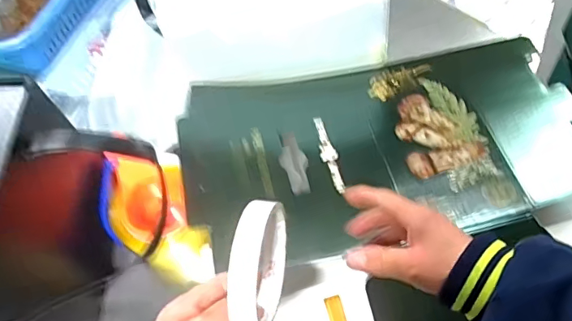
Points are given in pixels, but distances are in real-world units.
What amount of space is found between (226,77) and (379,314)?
39.3cm

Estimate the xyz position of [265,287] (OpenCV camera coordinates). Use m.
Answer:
(-0.013, 0.093, 0.351)

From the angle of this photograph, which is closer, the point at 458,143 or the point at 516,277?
the point at 516,277

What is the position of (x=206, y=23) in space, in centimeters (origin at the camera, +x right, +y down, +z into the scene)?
(-10.0, -18.1, 69.2)

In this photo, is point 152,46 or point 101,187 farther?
point 152,46

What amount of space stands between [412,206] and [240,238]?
0.537 feet

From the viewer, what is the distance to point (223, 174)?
608mm

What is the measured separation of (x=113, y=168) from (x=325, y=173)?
0.251 m

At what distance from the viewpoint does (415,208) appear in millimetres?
382

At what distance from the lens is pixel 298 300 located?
55.2 centimetres

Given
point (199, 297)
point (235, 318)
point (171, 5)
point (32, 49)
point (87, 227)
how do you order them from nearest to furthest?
point (235, 318), point (199, 297), point (87, 227), point (171, 5), point (32, 49)

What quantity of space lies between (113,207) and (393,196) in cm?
34.7

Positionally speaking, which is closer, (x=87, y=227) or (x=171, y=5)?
(x=87, y=227)

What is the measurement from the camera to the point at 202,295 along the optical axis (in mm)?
327

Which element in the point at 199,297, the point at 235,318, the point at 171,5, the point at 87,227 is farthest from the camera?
the point at 171,5

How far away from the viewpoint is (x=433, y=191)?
587mm

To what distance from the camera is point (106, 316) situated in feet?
1.921

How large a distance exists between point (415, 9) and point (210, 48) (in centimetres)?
35.0

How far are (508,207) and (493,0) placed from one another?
40.1cm

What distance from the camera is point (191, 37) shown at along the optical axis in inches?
27.27

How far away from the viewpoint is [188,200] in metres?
0.579

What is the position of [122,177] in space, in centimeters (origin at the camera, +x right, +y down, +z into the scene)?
(-18.7, 2.3, 61.1)

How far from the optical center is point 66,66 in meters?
0.806
